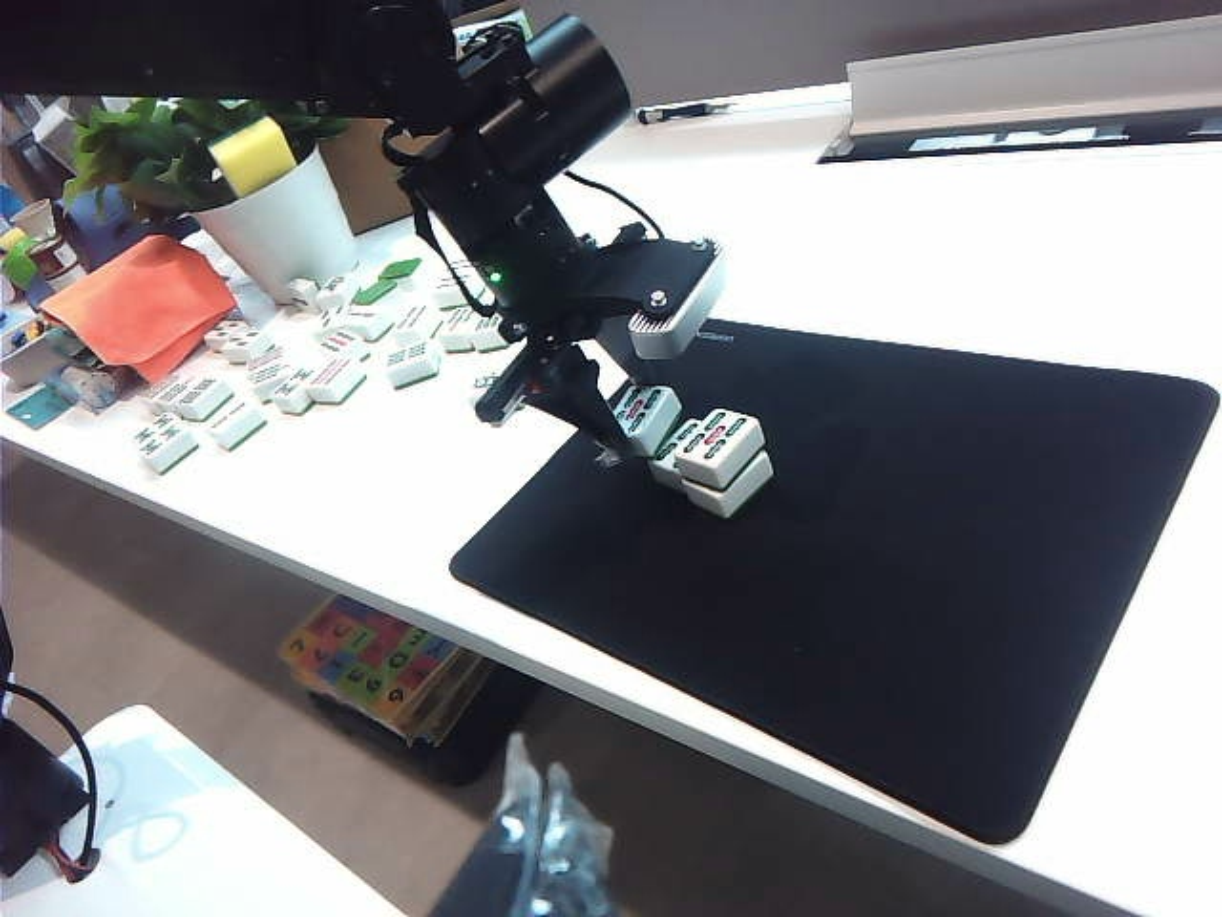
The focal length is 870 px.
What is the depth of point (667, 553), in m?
0.505
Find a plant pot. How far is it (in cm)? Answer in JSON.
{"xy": [298, 218], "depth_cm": 92.8}
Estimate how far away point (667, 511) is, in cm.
53.1
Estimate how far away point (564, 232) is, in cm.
45.6
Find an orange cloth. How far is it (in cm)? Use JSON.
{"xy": [144, 298], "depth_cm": 93.9}
